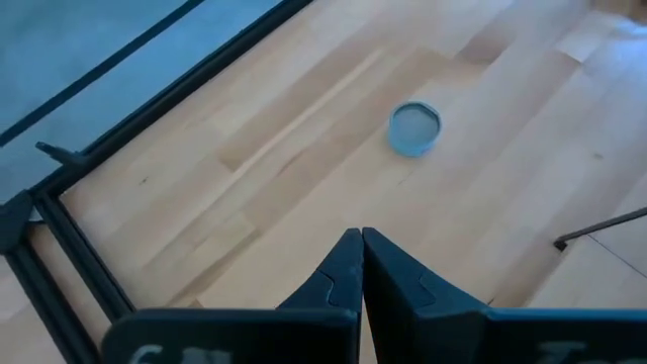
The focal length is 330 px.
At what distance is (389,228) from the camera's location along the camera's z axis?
1.311ft

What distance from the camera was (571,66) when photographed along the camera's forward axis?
1.539 ft

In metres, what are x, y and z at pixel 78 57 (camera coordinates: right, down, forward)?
(-1.280, -0.660, 1.671)

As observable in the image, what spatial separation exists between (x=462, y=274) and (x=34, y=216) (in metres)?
0.53

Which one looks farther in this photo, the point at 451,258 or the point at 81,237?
the point at 81,237

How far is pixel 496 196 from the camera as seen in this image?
0.41 metres

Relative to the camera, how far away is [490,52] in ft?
1.59

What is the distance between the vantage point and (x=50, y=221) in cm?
40.6

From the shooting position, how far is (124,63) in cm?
163.5

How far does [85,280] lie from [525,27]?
69.8 cm

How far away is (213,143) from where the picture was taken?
456mm

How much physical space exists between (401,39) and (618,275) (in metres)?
0.40

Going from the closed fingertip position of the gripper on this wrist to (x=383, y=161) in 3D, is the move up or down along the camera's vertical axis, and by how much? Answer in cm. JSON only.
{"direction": "up", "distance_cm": 5.0}

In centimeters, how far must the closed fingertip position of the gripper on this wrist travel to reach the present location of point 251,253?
31.2

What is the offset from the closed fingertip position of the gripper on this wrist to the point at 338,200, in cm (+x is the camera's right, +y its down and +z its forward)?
(0.5, 0.1, 30.6)

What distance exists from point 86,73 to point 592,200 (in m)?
2.05

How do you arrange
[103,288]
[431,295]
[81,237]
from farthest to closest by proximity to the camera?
[81,237] > [103,288] > [431,295]

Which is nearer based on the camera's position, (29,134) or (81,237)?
(81,237)

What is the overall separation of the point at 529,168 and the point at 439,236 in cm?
15.2

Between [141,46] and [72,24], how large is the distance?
0.46 meters

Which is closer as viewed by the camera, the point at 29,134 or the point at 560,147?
the point at 560,147

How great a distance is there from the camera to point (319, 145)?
44.6cm

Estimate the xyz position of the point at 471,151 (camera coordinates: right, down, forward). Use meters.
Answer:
(0.191, -0.045, 0.430)

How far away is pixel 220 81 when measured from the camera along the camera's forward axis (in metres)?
0.49

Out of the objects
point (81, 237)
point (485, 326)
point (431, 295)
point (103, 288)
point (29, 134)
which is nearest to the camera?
point (485, 326)

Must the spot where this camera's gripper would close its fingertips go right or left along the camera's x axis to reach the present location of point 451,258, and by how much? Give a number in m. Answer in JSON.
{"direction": "right", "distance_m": 0.137}

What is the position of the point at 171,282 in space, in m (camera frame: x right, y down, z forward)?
(-0.186, 0.117, 0.391)
